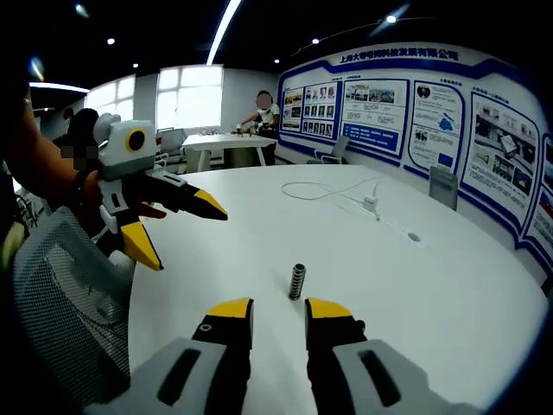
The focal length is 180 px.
Estimate depth: the point at 414,154.
166.4 cm
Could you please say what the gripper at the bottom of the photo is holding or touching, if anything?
Nothing; its jaws are empty.
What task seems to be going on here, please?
Picking up a small metal spring.
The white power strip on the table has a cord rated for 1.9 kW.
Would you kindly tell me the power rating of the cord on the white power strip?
1.9 kW
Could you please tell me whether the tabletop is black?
No, it is white.
How much distance separates the camera from the point at 136,130?
15.8 cm
distance camera the spring at 297,281
21.3 cm
